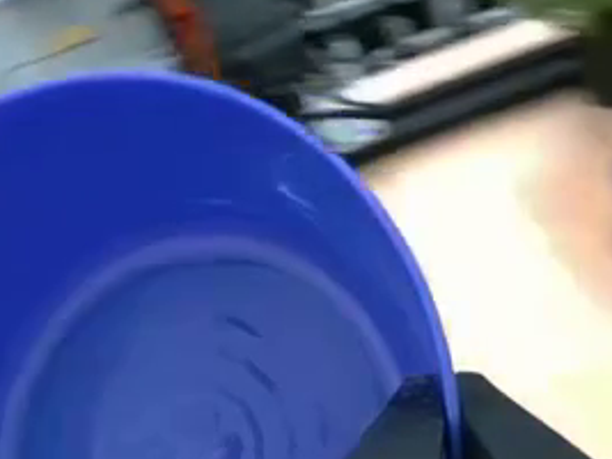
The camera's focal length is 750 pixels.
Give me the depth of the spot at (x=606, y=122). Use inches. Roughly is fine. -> It's 24in away.
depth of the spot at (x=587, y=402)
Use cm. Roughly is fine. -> Close to 38cm.
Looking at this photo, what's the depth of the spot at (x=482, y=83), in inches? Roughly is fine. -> 28in.
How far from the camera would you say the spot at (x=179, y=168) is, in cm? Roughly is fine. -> Approximately 14cm.
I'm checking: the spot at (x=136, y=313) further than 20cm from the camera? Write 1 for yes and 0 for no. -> 0
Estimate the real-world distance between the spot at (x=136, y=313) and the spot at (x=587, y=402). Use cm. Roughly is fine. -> The distance is about 30cm.
